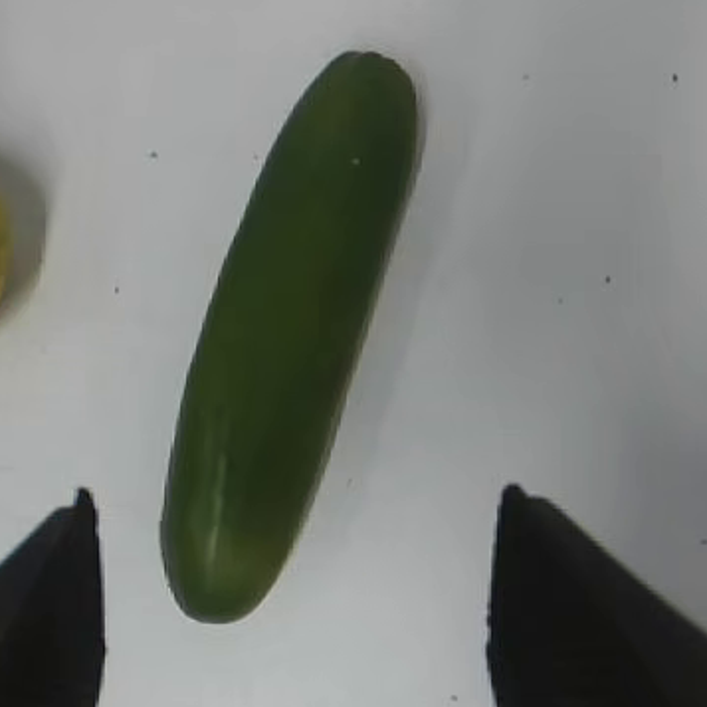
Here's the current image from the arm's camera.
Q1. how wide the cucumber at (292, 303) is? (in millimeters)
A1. about 48 millimeters

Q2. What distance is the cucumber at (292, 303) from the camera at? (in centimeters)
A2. about 28.1 centimeters

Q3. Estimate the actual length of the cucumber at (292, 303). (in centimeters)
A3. about 18.1 centimeters

